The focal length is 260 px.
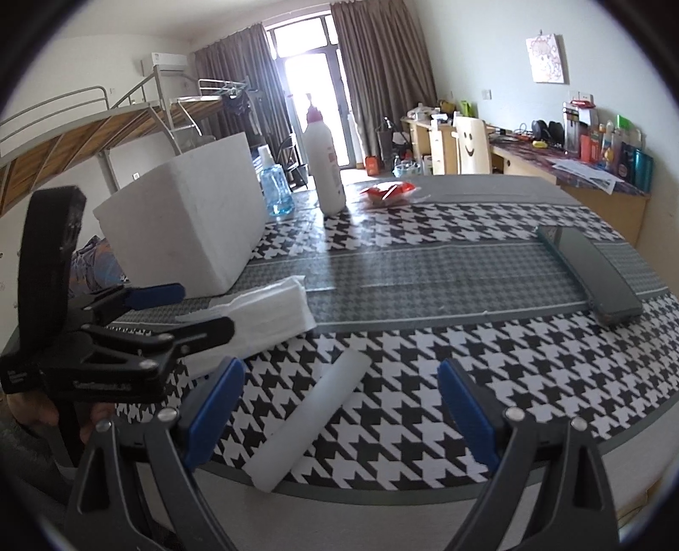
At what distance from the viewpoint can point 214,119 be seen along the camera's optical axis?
10.104 ft

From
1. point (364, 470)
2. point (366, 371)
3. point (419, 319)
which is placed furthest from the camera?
point (419, 319)

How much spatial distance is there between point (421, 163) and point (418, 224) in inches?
94.59

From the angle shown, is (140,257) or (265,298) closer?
(265,298)

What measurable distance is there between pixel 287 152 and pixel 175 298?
123.58 inches

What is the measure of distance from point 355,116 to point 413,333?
3.76 metres

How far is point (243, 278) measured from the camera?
29.7 cm

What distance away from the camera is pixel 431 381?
0.15 metres

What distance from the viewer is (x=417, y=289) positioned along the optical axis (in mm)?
225

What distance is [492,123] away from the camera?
1.54m

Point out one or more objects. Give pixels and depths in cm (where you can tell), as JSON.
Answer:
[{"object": "white foam tube", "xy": [310, 419], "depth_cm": 14.0}, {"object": "blue spray bottle", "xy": [273, 183], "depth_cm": 41.3}, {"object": "dark flat case", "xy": [587, 271]}]

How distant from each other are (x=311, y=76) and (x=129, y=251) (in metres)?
3.97

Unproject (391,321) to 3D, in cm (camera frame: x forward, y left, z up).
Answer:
(20.1, -4.1, -2.6)

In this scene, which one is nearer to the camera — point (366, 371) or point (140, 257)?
point (366, 371)

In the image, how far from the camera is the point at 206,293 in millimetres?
276

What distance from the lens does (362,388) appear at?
0.526 ft

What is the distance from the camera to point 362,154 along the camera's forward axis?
134.12 inches

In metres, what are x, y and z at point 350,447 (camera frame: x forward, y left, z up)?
(0.129, -0.006, -0.091)
